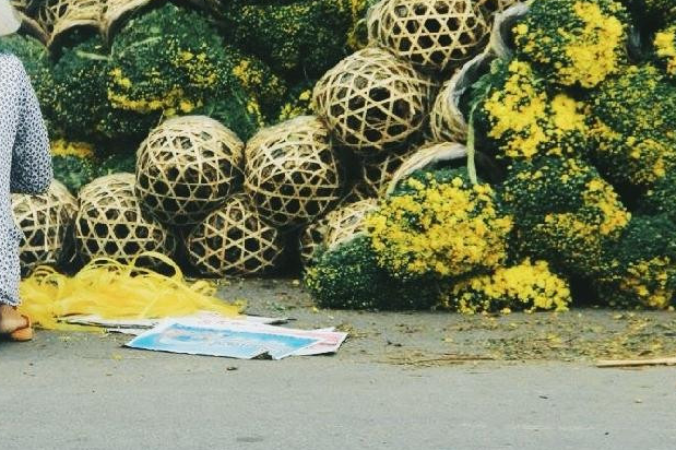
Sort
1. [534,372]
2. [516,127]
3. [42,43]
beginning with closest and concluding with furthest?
[534,372] → [516,127] → [42,43]

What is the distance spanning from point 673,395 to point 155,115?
18.6ft

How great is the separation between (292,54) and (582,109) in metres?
2.72

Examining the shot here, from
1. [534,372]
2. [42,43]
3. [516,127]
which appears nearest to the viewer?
[534,372]

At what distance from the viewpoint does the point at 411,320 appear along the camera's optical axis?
43.3ft

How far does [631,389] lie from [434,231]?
2.50m

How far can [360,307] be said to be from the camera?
13.6 metres

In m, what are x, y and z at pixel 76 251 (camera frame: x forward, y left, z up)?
(15.15, 1.19, -0.12)

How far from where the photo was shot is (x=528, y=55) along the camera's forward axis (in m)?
13.8

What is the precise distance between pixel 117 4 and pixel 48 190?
2.06 m

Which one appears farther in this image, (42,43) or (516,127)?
(42,43)

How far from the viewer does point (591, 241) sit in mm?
13323

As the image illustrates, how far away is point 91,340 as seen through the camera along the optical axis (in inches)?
492

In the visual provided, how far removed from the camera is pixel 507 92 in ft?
44.8

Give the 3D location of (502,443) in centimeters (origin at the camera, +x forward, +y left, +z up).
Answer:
(943, -47, -62)

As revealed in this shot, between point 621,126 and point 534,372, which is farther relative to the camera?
point 621,126

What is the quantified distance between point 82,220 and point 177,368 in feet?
12.0

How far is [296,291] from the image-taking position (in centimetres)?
1455

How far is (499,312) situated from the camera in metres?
13.4

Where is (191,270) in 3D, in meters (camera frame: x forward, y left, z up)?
(15.32, 0.67, -0.21)

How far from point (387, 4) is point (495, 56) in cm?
106

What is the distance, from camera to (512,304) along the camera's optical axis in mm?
13444
